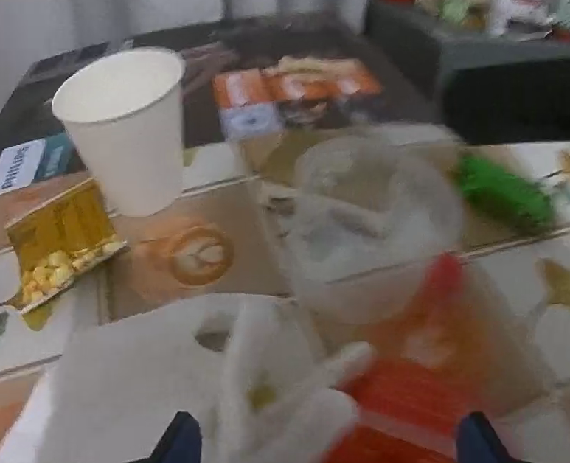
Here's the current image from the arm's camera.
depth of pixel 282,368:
20.1 cm.
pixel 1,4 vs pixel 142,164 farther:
Pixel 1,4.
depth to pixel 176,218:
27.8 cm.
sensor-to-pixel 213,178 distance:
30.6 cm.
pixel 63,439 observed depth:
16.5 cm.
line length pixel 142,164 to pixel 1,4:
72.6 cm.
